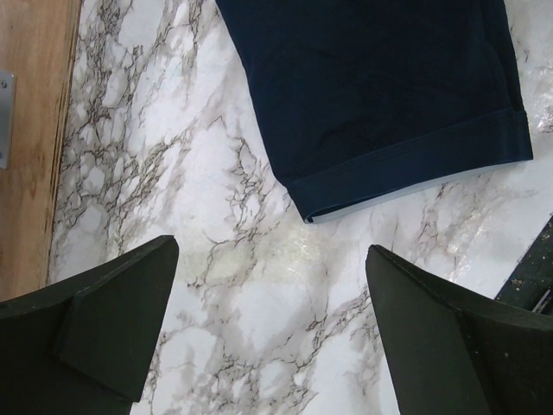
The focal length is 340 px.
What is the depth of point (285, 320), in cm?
29.3
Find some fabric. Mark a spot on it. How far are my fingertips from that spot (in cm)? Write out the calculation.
Where the fingertips would meet: pixel (264, 254), depth: about 14.9 cm
Fabric: pixel (381, 97), depth: about 23.3 cm
Forward = object depth - fingertip depth = 23.3 - 14.9 = 8.4 cm
Right of the fingertips: about 7.7 cm
Down from the fingertips: about -9.8 cm
Total distance = sqrt(forward^2 + right^2 + down^2) = sqrt(8.4^2 + 7.7^2 + (-9.8)^2) = 15.0 cm
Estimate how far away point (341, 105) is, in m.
0.241
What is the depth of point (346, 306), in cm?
27.3
